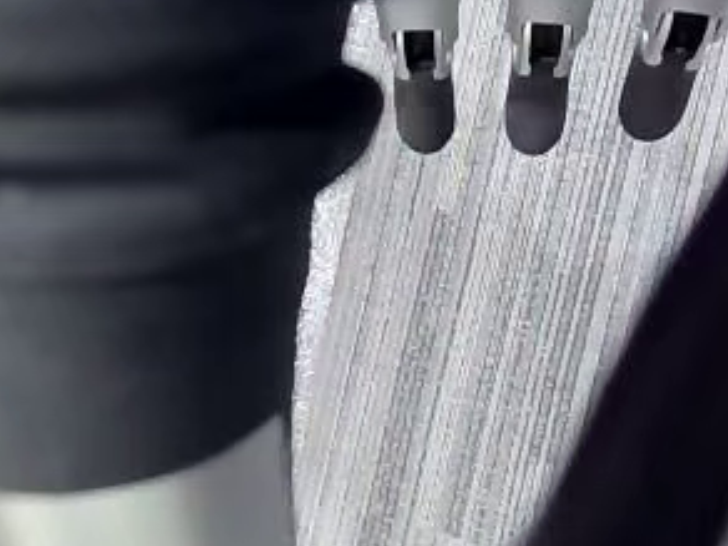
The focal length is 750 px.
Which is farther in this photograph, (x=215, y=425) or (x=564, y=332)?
(x=564, y=332)

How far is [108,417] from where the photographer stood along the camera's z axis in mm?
76

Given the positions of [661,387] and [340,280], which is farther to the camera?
[340,280]

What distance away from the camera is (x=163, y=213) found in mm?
67

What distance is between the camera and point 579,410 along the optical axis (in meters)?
0.599

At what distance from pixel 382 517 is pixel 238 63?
0.639 metres

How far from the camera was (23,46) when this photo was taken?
0.202 feet

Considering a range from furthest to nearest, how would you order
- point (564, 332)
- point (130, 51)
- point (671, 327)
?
point (564, 332), point (671, 327), point (130, 51)

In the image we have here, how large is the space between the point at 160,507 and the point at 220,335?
0.067ft

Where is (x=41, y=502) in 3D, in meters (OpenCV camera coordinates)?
(-0.033, 0.024, 0.081)

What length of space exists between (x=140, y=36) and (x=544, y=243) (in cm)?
58.3

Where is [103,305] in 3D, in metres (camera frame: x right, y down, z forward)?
(-0.024, 0.003, 0.071)

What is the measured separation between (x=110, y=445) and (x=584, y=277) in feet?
1.861

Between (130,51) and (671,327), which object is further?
(671,327)

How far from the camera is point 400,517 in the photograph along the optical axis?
655mm

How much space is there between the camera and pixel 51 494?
8.0 cm

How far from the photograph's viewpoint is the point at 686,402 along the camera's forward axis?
78mm

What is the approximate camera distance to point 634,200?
593 mm

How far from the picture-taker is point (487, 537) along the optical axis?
62.5cm

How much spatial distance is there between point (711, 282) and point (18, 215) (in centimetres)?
7.5

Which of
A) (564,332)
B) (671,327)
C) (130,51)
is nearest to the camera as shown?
(130,51)

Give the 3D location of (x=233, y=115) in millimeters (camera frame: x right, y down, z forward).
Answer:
(-12, -14, 68)

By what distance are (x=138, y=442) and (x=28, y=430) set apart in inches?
0.42
